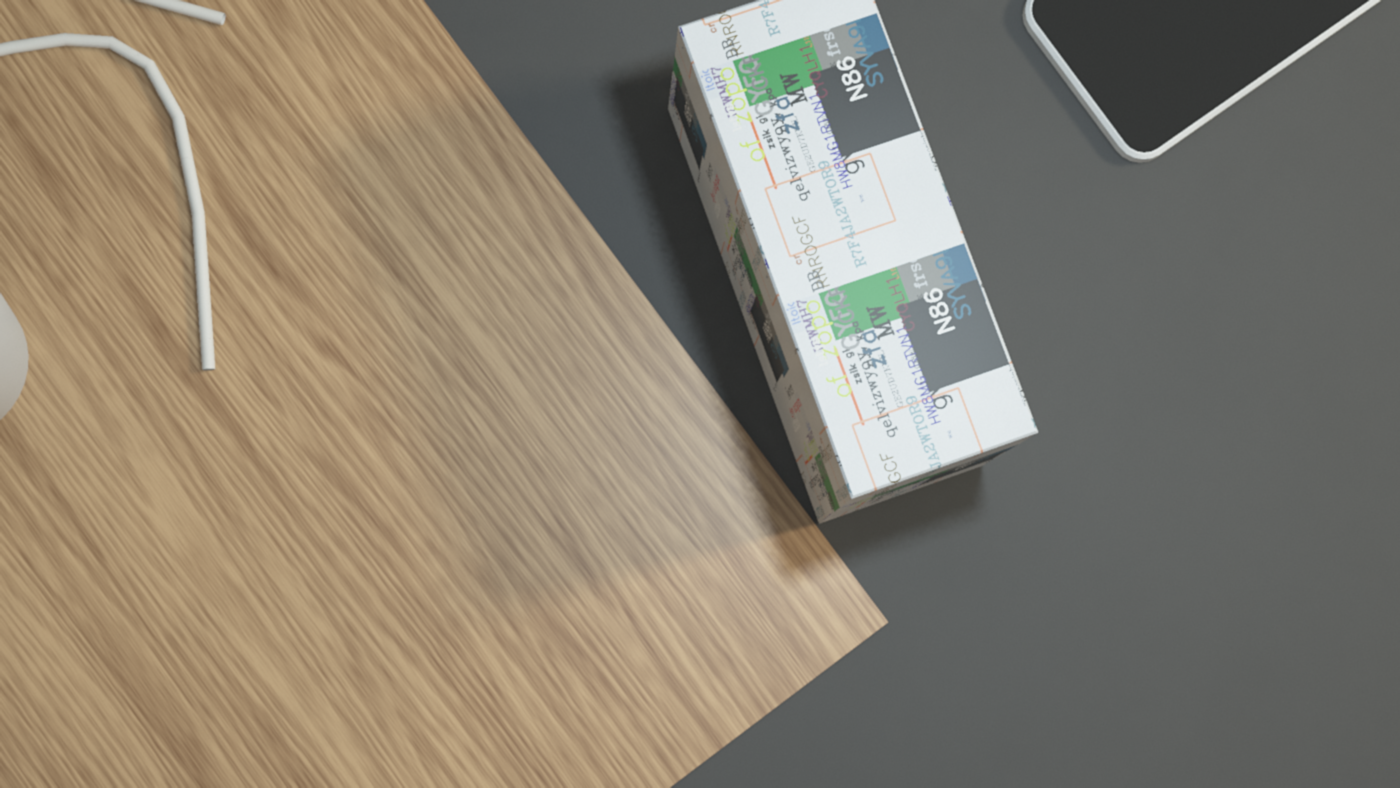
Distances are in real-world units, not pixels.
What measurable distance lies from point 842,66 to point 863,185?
0.040 meters

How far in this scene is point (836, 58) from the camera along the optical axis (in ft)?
2.221

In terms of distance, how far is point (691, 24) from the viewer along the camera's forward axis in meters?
0.676

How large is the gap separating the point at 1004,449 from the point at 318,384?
247 millimetres

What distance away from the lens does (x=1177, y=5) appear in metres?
0.779

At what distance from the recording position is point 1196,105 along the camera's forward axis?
774 millimetres

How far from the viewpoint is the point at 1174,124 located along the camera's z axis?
0.772m

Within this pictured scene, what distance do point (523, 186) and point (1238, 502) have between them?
0.287 m

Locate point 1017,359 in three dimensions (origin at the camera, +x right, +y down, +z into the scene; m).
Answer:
(0.117, -0.013, 0.765)

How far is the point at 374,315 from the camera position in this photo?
75.4cm

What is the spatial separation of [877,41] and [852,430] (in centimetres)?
12.9

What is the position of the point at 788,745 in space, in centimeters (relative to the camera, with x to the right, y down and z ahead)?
(3.2, 12.6, 74.0)

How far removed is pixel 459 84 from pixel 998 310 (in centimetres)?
21.6

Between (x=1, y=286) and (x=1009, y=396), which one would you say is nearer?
(x=1009, y=396)

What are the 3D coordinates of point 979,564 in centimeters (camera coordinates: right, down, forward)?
(10.2, 6.2, 75.3)

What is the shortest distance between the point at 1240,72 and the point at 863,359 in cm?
21.8

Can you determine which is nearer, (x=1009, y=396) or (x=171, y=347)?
(x=1009, y=396)

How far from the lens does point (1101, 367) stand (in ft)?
2.513

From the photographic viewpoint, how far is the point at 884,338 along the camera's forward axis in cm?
66.4

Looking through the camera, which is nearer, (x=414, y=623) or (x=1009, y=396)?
(x=1009, y=396)

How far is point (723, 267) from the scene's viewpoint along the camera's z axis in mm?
764
